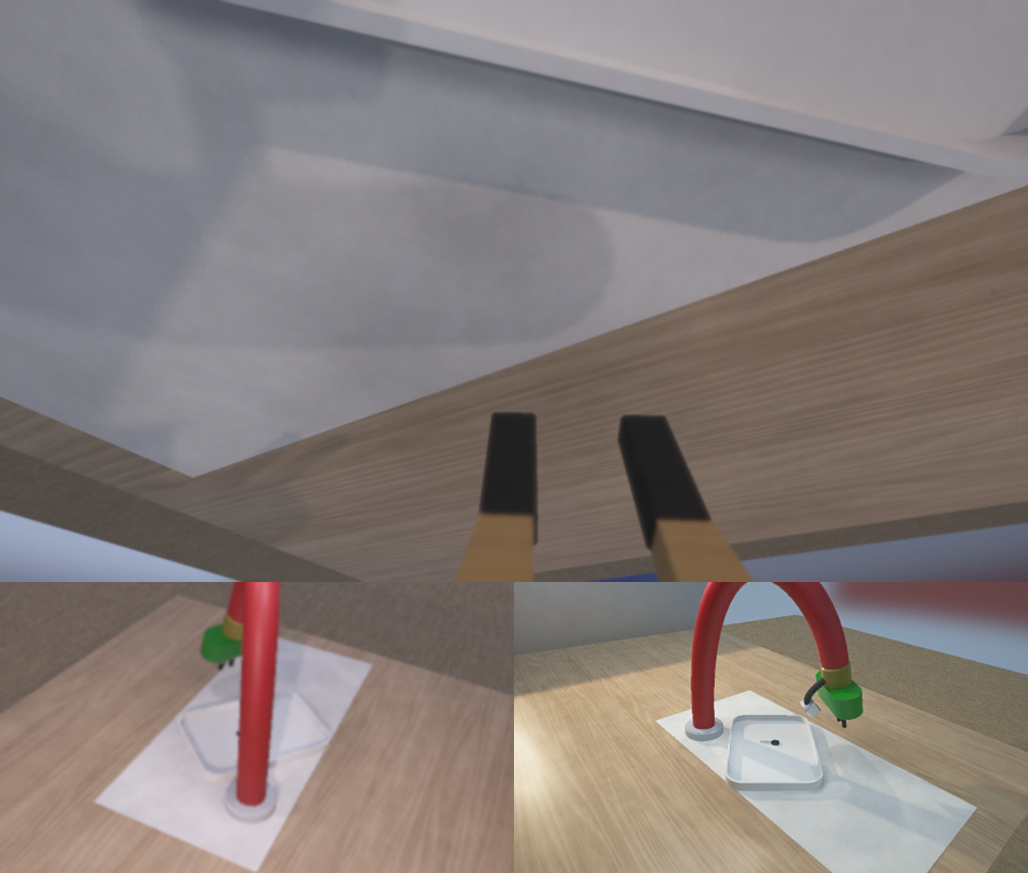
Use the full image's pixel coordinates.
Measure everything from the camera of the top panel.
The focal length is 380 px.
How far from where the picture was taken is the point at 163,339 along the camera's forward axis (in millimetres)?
163

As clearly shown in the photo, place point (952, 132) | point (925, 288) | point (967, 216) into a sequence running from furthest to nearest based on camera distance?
point (925, 288), point (967, 216), point (952, 132)

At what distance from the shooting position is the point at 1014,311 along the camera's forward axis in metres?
0.154

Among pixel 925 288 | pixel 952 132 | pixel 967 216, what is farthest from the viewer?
pixel 925 288

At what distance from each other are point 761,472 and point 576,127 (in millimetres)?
254

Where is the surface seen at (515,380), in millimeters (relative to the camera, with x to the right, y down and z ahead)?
(1, 43, 183)

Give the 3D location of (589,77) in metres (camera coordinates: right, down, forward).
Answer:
(0.016, -0.046, 0.083)

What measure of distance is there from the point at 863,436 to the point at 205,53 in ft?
1.083

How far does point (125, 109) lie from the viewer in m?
0.104

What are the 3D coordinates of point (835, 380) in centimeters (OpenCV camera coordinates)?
(15.4, 4.3, 18.4)

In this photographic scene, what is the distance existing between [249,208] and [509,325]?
9.9 cm

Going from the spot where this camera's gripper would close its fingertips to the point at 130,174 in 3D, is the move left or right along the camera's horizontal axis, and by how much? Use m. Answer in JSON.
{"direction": "left", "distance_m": 0.130}

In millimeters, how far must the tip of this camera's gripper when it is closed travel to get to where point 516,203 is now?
72

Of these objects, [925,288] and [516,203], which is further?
[925,288]

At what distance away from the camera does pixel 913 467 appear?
0.240 m

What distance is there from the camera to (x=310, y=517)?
289mm

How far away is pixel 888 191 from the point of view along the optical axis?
12.0 cm

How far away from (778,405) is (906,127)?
141mm

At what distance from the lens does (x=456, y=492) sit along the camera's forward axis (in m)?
0.263

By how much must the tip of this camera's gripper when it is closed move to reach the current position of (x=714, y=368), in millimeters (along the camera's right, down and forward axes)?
(80, 7, 98)

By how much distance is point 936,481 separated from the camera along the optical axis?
252mm

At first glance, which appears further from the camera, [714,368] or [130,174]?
[714,368]

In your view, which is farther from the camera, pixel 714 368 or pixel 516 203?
pixel 714 368

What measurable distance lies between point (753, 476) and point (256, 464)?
0.314m

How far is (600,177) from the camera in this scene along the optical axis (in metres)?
0.117

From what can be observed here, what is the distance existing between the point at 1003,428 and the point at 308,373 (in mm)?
368
